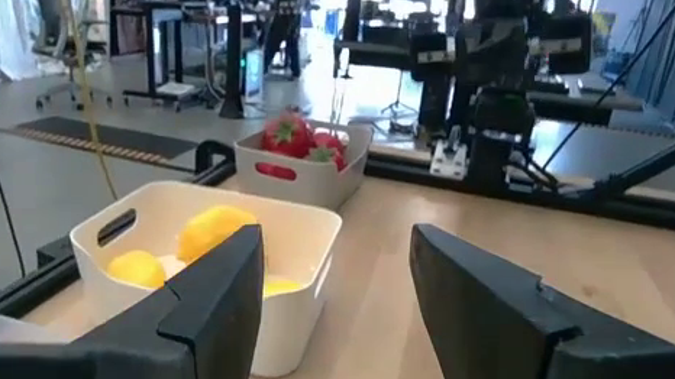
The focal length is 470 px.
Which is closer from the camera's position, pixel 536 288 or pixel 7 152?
pixel 536 288

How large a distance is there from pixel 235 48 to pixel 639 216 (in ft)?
11.932

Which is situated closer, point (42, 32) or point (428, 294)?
point (428, 294)

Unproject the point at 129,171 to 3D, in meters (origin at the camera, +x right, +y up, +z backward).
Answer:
(-1.282, 0.111, -2.783)

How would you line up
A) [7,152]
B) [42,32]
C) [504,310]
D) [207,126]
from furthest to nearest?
[42,32], [207,126], [7,152], [504,310]

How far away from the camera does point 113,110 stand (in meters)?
3.974

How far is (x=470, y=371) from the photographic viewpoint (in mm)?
85

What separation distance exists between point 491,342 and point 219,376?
43 mm

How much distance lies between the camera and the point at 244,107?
4.057 meters

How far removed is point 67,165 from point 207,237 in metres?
2.927

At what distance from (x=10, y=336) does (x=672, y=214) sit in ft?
2.515

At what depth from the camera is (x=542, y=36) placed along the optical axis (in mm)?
509

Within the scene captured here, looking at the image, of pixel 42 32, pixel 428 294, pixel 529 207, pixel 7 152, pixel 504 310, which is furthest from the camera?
pixel 42 32

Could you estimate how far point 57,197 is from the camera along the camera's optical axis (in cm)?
239.4

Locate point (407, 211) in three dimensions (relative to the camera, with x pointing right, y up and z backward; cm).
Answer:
(9.2, -2.9, -64.1)

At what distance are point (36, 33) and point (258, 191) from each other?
5.022 m

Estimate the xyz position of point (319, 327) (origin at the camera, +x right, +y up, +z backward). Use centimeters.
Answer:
(-1.6, -11.7, -40.2)

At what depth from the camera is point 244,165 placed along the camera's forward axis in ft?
1.907

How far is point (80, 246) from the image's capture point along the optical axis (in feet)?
1.101

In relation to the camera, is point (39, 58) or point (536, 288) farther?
point (39, 58)

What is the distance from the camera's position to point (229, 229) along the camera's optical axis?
1.226ft

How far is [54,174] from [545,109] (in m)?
2.631

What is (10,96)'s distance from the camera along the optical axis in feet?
13.251
